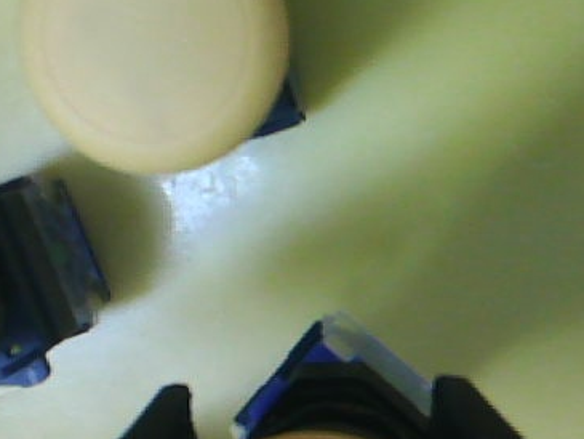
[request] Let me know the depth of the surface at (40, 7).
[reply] 11.4 cm
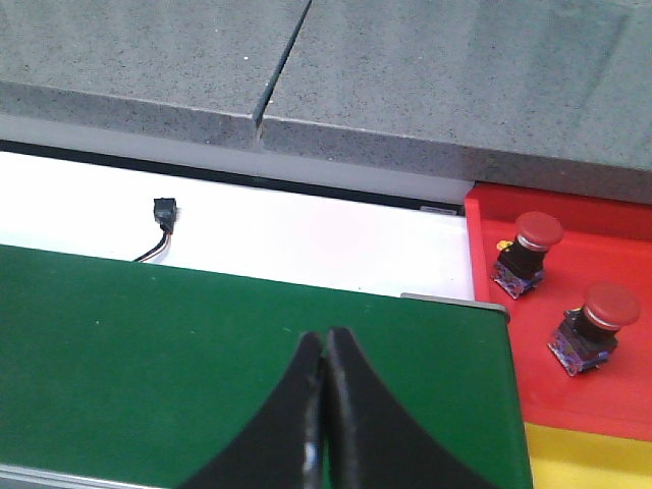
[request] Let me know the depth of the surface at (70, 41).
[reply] 55.3 cm
